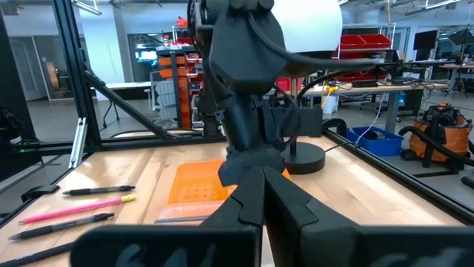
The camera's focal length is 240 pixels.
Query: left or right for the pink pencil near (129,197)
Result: To reach the pink pencil near (129,197), the hand has to go left.
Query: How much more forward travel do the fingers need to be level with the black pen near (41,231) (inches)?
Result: The along-axis distance from the fingertips to the black pen near (41,231) works out to 7.5 in.
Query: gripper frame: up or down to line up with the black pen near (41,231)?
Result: In the tool frame, the vertical direction toward the black pen near (41,231) is down.
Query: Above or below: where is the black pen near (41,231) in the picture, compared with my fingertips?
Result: The black pen near (41,231) appears below the fingertips in the picture.
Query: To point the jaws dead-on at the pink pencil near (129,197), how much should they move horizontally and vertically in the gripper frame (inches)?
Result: In the end effector's frame, pointing the fingers straight at the pink pencil near (129,197) calls for a shift of 8.5 in left and 8.3 in down.
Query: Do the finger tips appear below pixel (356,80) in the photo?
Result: Yes.
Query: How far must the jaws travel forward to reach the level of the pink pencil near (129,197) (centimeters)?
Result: The forward distance from the fingertips along the approach axis to the pink pencil near (129,197) is 28.1 cm.
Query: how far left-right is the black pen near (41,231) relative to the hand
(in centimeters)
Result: Centering the tool tip on the black pen near (41,231) calls for a sideways translation of 30.8 cm left.
